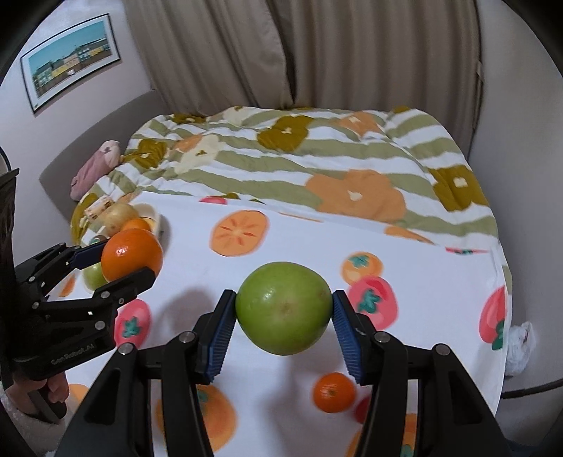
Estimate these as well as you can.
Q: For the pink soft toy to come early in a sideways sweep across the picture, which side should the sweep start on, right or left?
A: left
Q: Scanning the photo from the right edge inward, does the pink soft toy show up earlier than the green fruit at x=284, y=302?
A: no
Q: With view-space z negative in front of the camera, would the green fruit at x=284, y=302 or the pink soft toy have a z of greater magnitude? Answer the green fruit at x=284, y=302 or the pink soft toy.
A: the pink soft toy
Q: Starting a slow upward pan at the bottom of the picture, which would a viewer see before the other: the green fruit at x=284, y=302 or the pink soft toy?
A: the green fruit
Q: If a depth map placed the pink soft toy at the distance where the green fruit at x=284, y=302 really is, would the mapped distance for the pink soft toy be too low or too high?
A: too low
